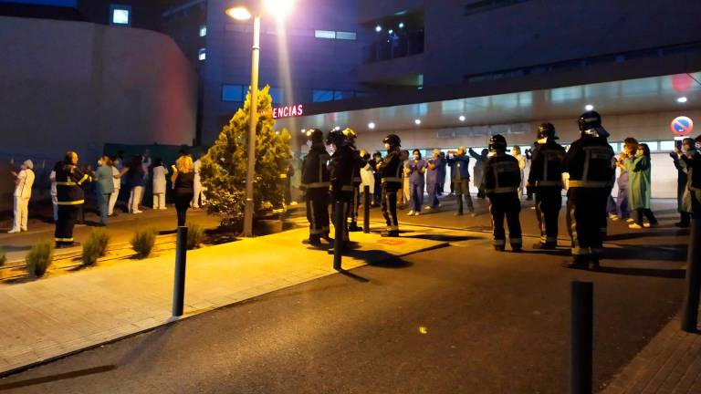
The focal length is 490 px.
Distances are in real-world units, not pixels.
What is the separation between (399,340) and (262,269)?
10.1ft

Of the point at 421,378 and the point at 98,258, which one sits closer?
the point at 421,378

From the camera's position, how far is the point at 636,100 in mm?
16500

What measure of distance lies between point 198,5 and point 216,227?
1361 inches

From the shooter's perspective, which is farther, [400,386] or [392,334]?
[392,334]

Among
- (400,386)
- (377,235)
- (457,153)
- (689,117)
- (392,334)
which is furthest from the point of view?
(689,117)

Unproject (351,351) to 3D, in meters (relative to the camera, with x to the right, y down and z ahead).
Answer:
(0.01, 1.30, 4.11)

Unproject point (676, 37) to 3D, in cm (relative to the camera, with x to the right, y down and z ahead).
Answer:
(1297, -633, 1947)

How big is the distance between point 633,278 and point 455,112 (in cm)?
1443

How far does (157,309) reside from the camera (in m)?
5.27

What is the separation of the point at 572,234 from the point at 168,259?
19.7ft

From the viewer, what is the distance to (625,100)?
54.1ft

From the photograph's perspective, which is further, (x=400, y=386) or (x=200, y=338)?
(x=200, y=338)

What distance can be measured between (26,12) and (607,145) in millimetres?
30687

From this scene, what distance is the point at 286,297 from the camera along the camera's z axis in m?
5.66

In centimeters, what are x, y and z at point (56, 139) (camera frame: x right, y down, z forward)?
(-1207, -234, 2009)

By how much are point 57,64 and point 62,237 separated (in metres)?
14.1

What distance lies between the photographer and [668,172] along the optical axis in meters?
18.9

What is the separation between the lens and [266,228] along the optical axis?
1017 centimetres

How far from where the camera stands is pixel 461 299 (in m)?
5.44

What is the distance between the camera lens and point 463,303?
5312 millimetres

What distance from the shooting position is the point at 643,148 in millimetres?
10406

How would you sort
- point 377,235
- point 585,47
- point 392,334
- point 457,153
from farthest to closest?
point 585,47
point 457,153
point 377,235
point 392,334
